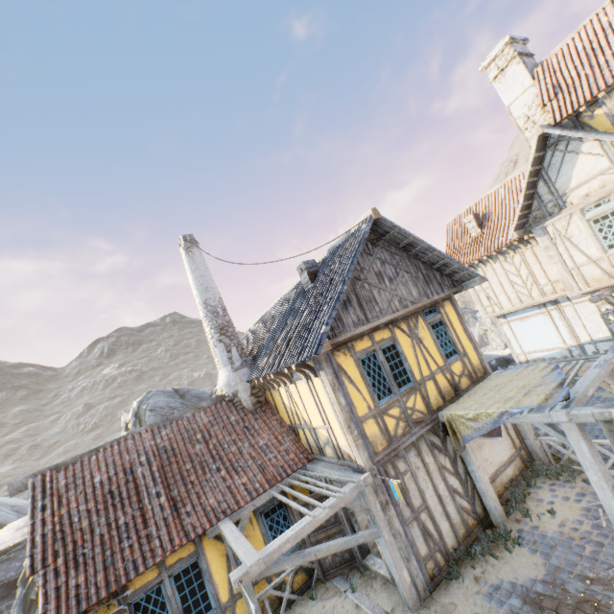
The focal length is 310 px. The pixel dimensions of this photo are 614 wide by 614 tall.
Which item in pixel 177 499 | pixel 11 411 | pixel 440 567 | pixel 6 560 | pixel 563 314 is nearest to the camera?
pixel 440 567

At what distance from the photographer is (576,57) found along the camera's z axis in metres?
11.0

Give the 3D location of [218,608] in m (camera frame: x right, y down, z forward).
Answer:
(-2.18, 7.41, 7.54)

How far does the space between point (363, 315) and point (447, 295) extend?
154 inches

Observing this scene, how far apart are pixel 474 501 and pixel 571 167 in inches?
456

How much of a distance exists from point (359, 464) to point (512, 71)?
16684mm

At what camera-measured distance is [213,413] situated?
10516 millimetres

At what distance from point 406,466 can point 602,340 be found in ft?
37.6

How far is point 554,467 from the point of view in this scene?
29.4 feet

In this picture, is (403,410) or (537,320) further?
(537,320)

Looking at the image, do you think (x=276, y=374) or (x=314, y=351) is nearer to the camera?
(x=314, y=351)

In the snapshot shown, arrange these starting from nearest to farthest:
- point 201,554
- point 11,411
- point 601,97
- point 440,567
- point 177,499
point 440,567 → point 201,554 → point 177,499 → point 601,97 → point 11,411

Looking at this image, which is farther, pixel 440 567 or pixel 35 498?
pixel 35 498

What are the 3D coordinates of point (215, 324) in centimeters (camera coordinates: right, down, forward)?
(-343, 66, 1150)

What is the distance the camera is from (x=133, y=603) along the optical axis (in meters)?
6.92

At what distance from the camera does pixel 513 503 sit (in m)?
8.20

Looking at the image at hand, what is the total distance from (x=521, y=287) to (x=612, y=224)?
14.8 ft

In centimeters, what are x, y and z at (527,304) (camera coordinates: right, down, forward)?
(1029, -11, 1435)

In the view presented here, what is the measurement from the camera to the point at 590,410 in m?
5.70

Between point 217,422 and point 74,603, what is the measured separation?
487 centimetres

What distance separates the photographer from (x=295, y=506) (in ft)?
22.5

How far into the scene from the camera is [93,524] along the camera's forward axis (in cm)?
756

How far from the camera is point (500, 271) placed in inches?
590
